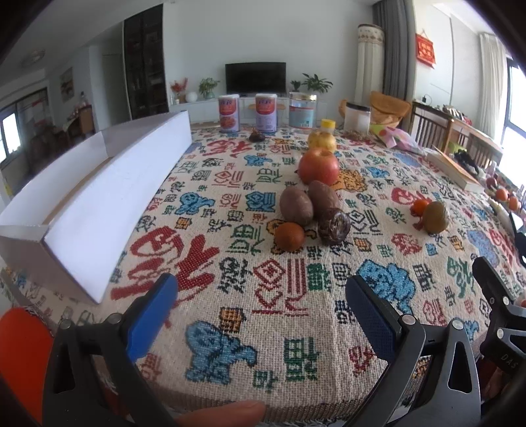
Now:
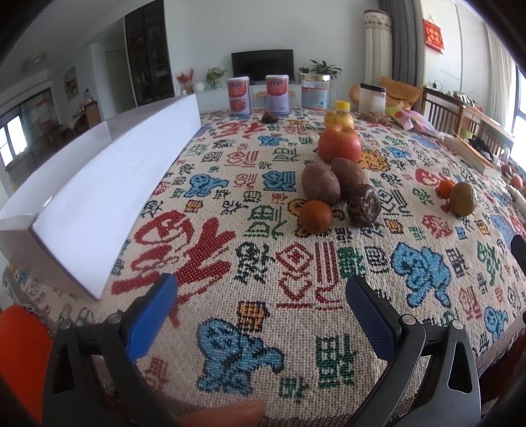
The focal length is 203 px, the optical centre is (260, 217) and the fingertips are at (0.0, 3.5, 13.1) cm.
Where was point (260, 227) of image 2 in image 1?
[241, 244]
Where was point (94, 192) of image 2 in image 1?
[96, 209]
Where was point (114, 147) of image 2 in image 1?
[113, 167]
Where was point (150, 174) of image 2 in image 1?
[144, 191]
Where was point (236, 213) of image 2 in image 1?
[221, 231]
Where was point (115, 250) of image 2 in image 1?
[113, 260]
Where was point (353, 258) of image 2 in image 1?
[320, 273]
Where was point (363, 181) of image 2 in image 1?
[335, 204]
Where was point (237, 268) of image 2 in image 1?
[220, 279]
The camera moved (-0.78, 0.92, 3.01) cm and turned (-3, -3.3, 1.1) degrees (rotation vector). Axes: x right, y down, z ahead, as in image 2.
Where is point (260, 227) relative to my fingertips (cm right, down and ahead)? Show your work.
In image 1: (241, 244)
Lens distortion: small
With the camera's turn undone = (241, 244) rotated by (3, 3.3, -1.1) degrees = (253, 233)
Parallax in x = 253 - 260 = -7 px, too small to triangulate
Estimated depth ≈ 19.9 cm
Right of the camera = (x - centre x) · depth / focal length = (260 - 260) · 19.9 / 203 = 0.0 cm
Down from the camera = (y - centre y) · depth / focal length = (227 - 217) · 19.9 / 203 = 1.0 cm
From the fingertips = (right, down, depth) - fingertips = (0.0, 1.0, 19.9) - (0.0, 3.5, 13.1) = (0.0, -2.5, 6.8) cm
Would the fingertips close on that exact spot? no
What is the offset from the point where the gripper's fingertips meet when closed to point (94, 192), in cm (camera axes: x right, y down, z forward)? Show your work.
In image 1: (96, 209)
Lens distortion: significant, but it mostly cancels in the depth
With the camera's turn undone = (96, 209) rotated by (3, 3.3, -1.1) degrees = (114, 202)
Parallax in x = 114 - 94 = 20 px
Pixels from centre = 114 - 260 = -146 px
Depth = (focal length · move right - pixels from centre · move ahead) / parallax = (203 · (-0.78) - (-146) · 3.01) / 20 = (-158.34 - (-439.46)) / 20 = 281.12 / 20 = 14.1 cm
Right of the camera ≈ -15.5 cm
Down from the camera ≈ -2.3 cm
From the fingertips = (right, down, depth) - fingertips = (-15.5, -2.3, 14.1) - (0.0, 3.5, 13.1) = (-15.5, -5.8, 1.0) cm
Would the fingertips close on that exact spot? no
